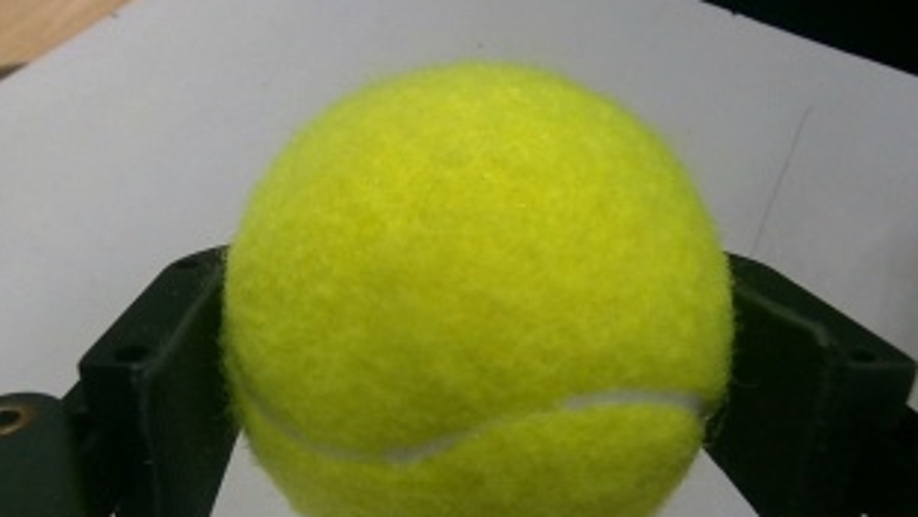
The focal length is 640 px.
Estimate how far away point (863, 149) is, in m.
0.29
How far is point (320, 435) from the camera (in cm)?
7.9
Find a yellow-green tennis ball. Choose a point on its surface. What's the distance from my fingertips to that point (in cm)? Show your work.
Where the fingertips would meet: at (446, 317), depth ≈ 10.8 cm
Yellow-green tennis ball: at (476, 311), depth ≈ 7.0 cm
Forward = object depth - fingertip depth = 7.0 - 10.8 = -3.8 cm
Right of the fingertips ≈ 0.2 cm
Down from the fingertips ≈ 0.1 cm
Straight-line distance = sqrt(forward^2 + right^2 + down^2) = sqrt((-3.8)^2 + 0.2^2 + 0.1^2) = 3.8 cm
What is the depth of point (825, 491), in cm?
8.2
